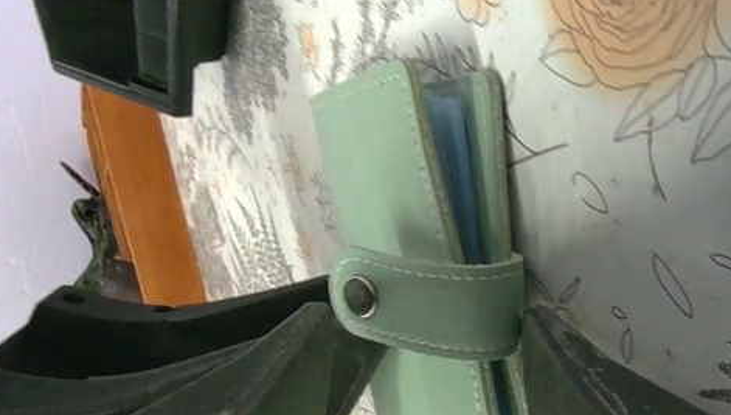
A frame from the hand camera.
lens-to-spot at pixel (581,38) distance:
12.3 cm.
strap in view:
Yes.
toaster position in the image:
Not found.
